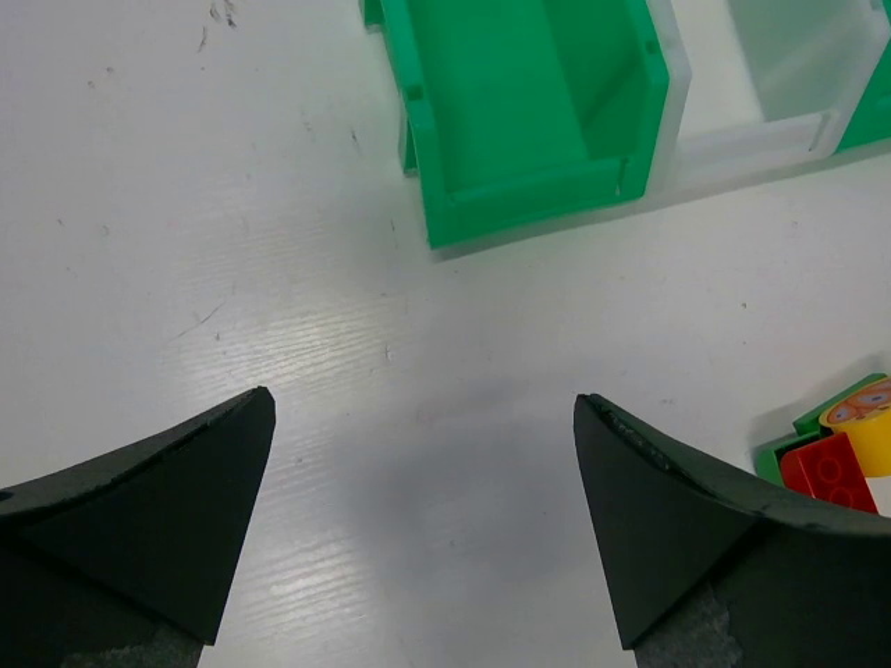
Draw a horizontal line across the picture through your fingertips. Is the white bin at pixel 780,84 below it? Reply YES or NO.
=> NO.
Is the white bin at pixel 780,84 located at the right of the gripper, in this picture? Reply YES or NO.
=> YES
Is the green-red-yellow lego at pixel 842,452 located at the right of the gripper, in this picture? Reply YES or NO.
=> YES
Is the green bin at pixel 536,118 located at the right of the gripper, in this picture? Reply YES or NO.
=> YES
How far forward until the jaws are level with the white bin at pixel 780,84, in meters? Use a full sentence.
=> The approach-axis offset between the TCP and the white bin at pixel 780,84 is 0.24 meters.
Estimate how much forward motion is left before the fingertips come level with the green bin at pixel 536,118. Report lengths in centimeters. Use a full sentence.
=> Only counting the approach direction, the green bin at pixel 536,118 is forward of the fingertip plane by 22 centimeters.
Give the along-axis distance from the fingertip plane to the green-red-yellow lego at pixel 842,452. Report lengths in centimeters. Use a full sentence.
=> The gripper's remaining advance to be level with the green-red-yellow lego at pixel 842,452 is 5 centimeters.
